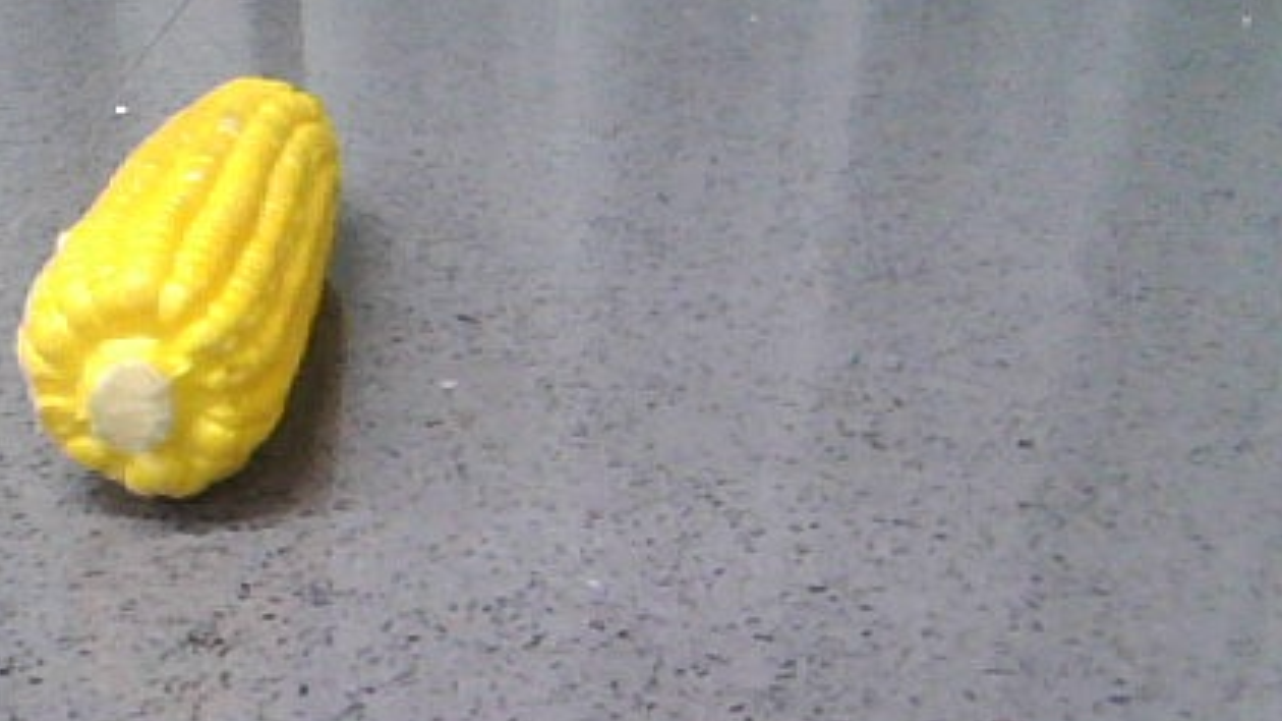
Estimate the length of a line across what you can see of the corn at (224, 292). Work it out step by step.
Real size ≈ 4.9 cm
Endpoints: (62, 236), (313, 323)
Size in the image = sqrt((313 - 62)^2 + (323 - 236)^2) = 266 px
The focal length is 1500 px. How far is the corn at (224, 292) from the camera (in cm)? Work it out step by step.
Distance = focal length * real size / size in the image = 1500 * 4.9 / 266 = 27.6 cm
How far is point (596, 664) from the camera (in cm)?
23.9
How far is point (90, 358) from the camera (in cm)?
25.7
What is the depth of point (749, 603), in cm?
25.4
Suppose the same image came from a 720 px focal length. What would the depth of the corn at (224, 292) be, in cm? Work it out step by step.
Distance = focal length * real size / size in the image = 720 * 4.9 / 266 = 13.3 cm
